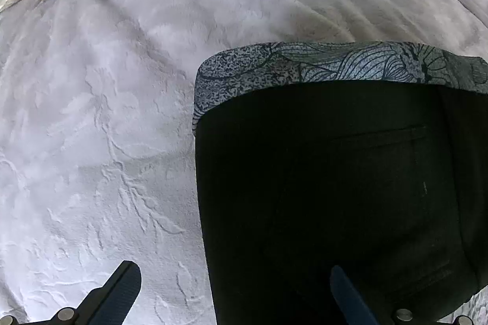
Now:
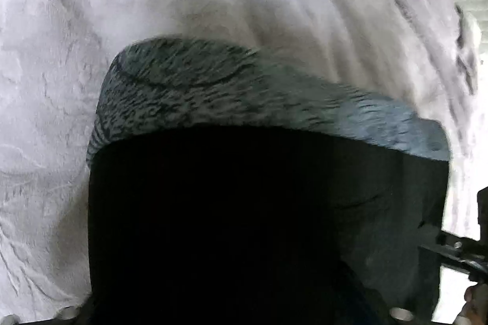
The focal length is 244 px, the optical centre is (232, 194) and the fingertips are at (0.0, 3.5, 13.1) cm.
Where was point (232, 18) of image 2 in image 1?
[263, 35]
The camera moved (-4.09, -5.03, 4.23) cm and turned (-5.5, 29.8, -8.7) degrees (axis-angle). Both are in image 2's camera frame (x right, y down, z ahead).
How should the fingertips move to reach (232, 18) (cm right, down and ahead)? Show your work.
Match in image 1: (263, 35)
Lens distortion: too large to triangulate
Depth ≈ 12.1 cm
Right of the camera ≈ 0.0 cm
Down from the camera ≈ -10.8 cm
Offset = (right, down, depth) - fingertips = (0.0, -10.8, 12.1) - (0.0, 3.5, 13.1) = (0.0, -14.3, -1.0) cm
Between the fingers? no
